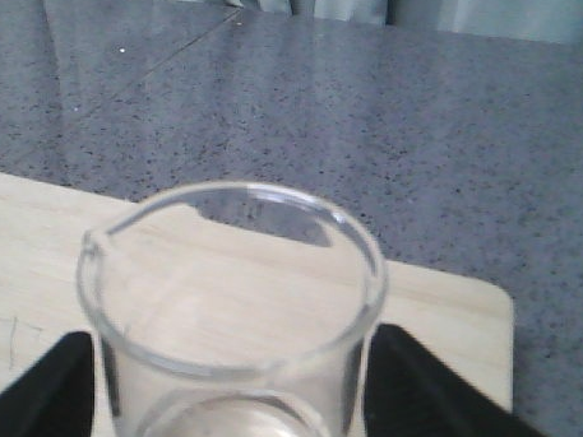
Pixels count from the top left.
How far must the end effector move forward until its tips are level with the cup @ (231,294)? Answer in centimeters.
around 5.7cm

